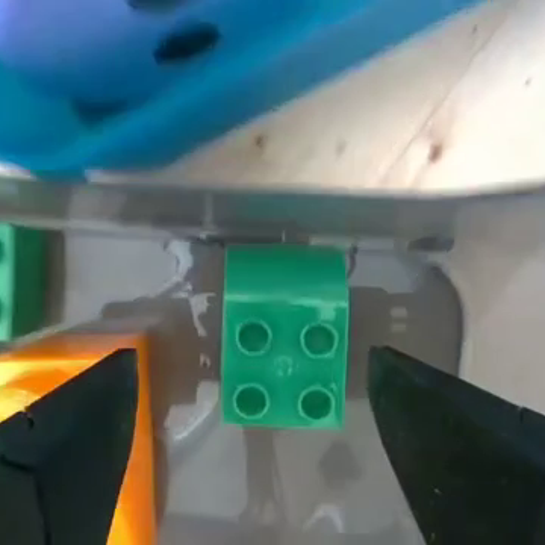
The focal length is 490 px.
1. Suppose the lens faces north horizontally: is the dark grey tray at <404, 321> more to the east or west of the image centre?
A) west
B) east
B
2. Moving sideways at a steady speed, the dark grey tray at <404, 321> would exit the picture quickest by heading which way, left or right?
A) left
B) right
B
